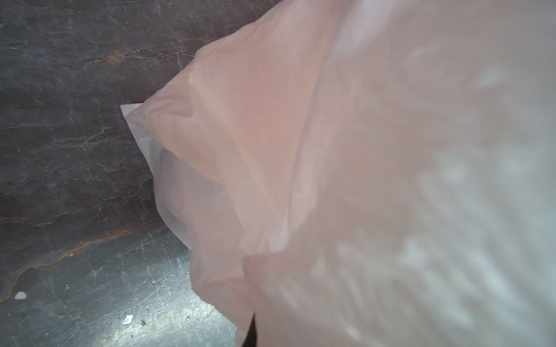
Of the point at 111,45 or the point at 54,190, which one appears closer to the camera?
the point at 54,190

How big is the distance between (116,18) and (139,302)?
28.0 centimetres

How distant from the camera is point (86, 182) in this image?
183 mm

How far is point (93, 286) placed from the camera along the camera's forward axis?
17.6 centimetres

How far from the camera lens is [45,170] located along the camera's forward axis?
6.78 inches

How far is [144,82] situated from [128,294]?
0.671 ft

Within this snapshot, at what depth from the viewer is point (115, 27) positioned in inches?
8.28

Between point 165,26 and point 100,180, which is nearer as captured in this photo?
point 100,180

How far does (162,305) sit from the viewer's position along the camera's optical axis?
0.641 ft

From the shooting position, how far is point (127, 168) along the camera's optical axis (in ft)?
0.651

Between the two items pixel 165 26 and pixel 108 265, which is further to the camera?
pixel 165 26

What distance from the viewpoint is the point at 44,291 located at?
0.163 metres

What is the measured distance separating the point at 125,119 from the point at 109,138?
0.076 ft

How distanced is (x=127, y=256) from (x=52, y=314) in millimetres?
61

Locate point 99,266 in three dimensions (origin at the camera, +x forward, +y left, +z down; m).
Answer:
(0.180, 0.163, 0.082)

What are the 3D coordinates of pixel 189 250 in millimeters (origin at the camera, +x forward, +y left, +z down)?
(208, 92, 79)

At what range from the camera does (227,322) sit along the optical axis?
219mm
